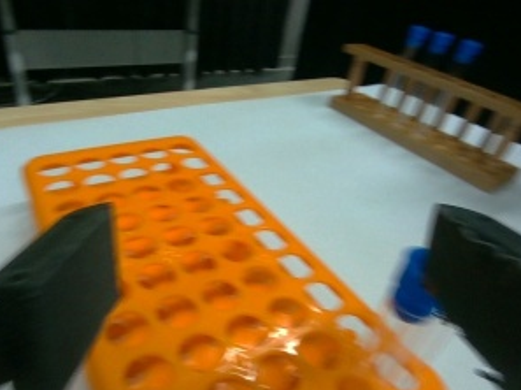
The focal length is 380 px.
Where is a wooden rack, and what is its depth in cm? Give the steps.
Pixel: (474, 162)
Edge pixels: (420, 155), (450, 76)
Size in the image = sqrt((450 - 420)^2 + (155 - 76)^2) = 85 px
Physical size: about 9.0 cm
Depth = focal length * physical size / size in the image = 380 * 9.0 / 85 = 40.2 cm
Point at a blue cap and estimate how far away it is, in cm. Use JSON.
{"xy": [471, 48], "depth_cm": 39.6}
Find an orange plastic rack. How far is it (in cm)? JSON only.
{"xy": [241, 338], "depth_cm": 16.3}
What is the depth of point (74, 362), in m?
0.071
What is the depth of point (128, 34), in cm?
166.7
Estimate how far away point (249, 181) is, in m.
0.355
